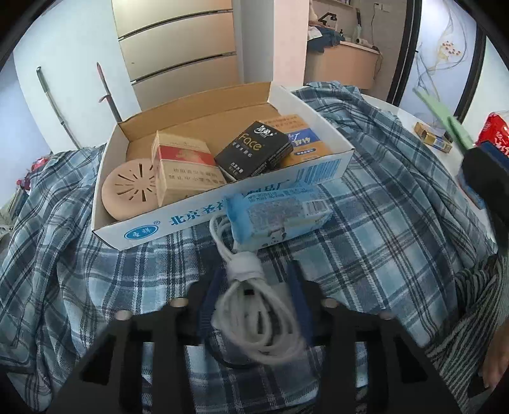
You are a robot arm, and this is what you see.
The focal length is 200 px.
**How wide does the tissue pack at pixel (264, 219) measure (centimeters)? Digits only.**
3.5

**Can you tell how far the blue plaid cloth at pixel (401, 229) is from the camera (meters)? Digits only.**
0.153

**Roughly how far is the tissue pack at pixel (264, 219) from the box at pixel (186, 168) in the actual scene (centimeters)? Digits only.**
7.3

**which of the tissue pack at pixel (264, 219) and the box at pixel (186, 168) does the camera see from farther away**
box

